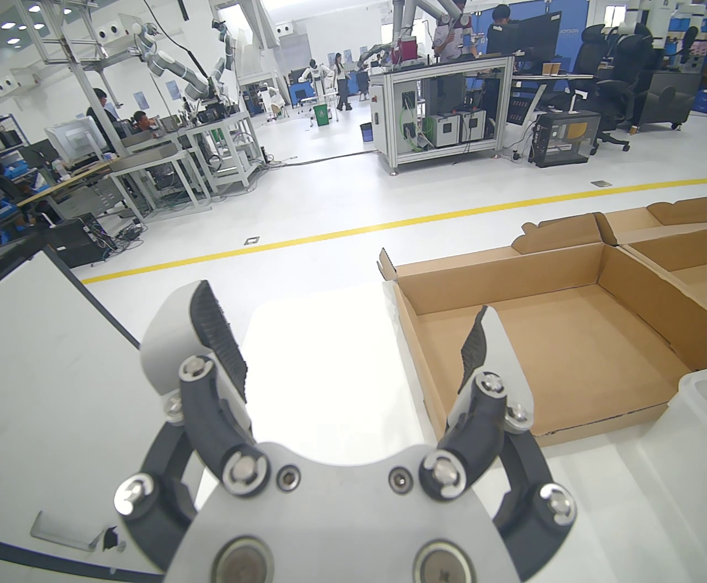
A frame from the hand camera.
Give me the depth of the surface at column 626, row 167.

221 centimetres

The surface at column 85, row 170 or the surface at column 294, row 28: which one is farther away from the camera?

the surface at column 294, row 28

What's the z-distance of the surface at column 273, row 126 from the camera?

583 centimetres

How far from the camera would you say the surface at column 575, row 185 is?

210 centimetres

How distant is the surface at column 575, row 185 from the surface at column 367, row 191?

180 centimetres

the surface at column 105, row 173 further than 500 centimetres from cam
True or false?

false

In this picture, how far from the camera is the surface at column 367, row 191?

267 centimetres

